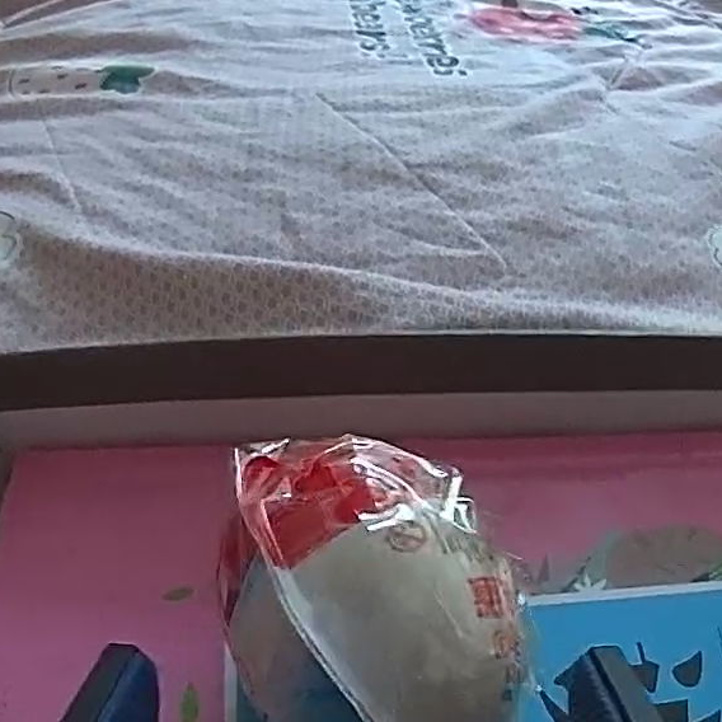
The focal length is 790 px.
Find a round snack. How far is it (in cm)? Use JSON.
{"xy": [384, 614], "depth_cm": 11.8}
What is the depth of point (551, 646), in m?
0.165
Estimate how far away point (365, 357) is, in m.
0.189
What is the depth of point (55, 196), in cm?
26.1
